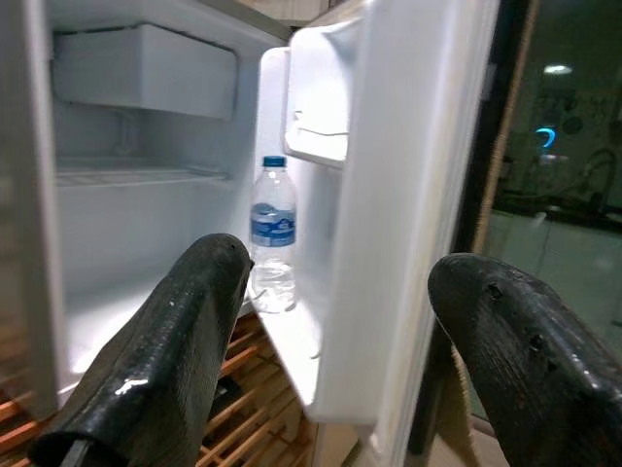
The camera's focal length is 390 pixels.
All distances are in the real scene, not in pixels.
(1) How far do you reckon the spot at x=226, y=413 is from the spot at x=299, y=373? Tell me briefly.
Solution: Looks like 250 mm.
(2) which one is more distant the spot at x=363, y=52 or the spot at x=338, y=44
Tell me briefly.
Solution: Farther: the spot at x=338, y=44
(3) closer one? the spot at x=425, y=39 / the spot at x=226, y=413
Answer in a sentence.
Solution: The spot at x=425, y=39 is closer.
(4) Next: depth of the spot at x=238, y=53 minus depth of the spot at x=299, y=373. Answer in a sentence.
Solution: That's about 191 mm.
